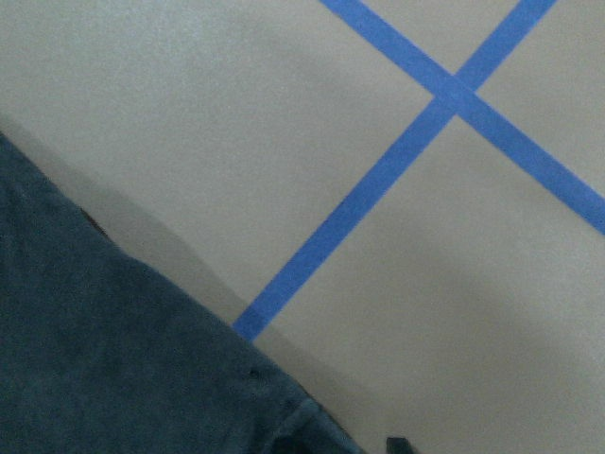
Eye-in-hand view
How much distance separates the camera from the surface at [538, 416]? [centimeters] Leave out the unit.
15.2
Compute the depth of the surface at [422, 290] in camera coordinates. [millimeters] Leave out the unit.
159
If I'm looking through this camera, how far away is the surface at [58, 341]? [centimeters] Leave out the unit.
16.4
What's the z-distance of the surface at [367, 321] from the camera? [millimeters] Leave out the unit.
161
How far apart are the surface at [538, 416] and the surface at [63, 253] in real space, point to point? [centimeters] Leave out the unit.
18.2
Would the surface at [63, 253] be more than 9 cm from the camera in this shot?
Yes.
